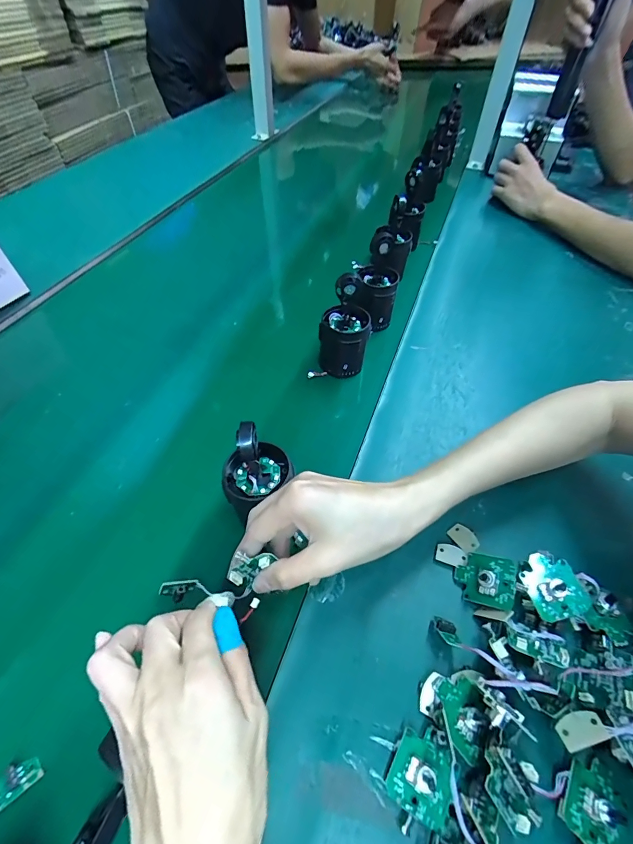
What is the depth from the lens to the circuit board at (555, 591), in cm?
27.7
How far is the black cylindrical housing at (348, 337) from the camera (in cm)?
44.5
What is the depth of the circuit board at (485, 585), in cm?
29.3
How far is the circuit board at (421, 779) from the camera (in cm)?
22.6
